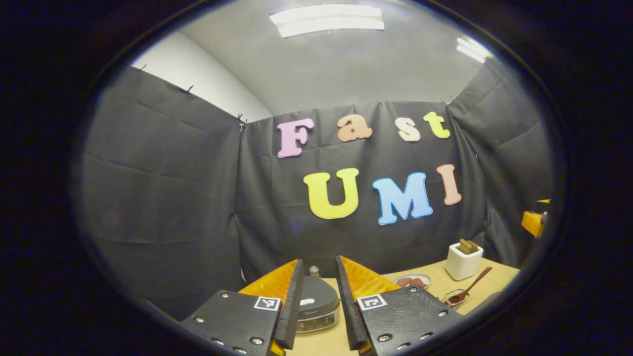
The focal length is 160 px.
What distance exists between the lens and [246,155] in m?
1.202

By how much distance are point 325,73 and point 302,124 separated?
174.4cm

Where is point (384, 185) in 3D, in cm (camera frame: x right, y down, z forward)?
(41.1, 5.0, 88.9)

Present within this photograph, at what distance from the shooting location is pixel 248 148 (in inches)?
48.33

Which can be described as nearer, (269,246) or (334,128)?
(269,246)

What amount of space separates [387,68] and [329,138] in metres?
1.948

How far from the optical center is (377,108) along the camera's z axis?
108.4 cm

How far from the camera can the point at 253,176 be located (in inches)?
44.57

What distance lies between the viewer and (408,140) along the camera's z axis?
93.7 cm

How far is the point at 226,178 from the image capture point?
1.047 meters

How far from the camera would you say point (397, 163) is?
910 millimetres

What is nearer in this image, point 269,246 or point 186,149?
point 186,149

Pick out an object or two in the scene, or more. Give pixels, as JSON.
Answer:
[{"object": "rice cooker", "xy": [316, 303]}]

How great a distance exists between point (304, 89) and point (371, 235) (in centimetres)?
281.9

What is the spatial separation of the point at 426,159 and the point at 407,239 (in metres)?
0.594

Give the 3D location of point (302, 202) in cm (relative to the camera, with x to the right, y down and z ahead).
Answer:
(-9.3, 17.8, 99.0)

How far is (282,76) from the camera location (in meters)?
2.246

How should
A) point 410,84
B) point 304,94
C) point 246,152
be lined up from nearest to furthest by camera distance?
point 246,152
point 410,84
point 304,94
